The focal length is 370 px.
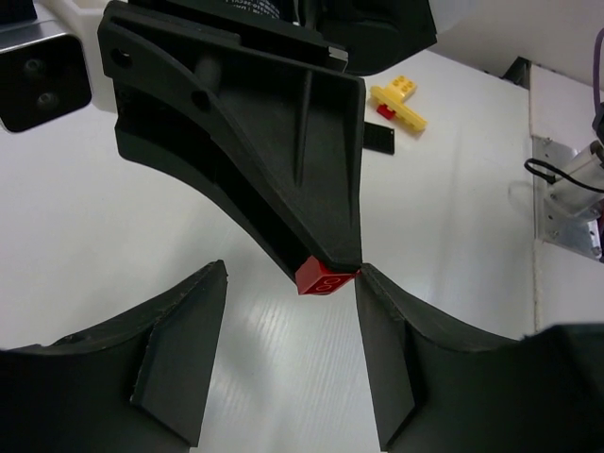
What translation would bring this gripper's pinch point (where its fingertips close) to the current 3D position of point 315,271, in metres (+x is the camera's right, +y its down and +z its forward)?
(0.010, -0.002, -0.014)

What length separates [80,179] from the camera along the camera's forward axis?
39.9cm

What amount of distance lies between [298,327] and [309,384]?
5.3cm

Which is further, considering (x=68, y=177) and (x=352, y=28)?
(x=68, y=177)

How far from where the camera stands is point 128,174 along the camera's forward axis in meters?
0.414

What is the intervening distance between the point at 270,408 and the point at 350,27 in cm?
30.0

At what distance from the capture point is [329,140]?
149 millimetres

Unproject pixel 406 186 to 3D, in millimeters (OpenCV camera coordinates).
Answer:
(131, -53, 483)

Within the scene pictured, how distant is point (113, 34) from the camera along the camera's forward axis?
0.125 metres

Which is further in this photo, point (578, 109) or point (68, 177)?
point (578, 109)

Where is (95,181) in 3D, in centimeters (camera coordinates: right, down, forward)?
(-23.0, -4.9, 40.2)

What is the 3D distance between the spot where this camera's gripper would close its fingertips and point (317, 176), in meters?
0.040

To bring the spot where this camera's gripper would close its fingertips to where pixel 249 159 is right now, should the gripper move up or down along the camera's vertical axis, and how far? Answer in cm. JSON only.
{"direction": "up", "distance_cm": 4.3}

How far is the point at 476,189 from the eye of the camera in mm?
505

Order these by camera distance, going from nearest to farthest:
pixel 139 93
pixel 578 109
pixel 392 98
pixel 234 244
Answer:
pixel 139 93
pixel 234 244
pixel 392 98
pixel 578 109

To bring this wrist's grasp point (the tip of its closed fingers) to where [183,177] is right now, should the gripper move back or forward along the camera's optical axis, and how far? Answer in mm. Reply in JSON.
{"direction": "forward", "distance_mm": 24}

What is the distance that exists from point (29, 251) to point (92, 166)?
0.367ft

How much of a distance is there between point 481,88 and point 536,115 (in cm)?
10.0

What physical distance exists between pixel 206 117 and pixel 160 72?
22 mm

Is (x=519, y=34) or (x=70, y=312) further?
(x=519, y=34)

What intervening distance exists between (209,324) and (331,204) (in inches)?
2.38

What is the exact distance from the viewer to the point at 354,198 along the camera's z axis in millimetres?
140

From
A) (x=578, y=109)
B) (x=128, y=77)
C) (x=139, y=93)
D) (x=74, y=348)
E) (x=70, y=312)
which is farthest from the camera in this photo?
(x=578, y=109)

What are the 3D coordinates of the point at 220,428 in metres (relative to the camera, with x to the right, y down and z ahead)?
(-0.072, 0.170, 0.309)

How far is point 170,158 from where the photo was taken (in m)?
0.167

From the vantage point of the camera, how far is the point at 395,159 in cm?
50.3

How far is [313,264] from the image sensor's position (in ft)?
0.447
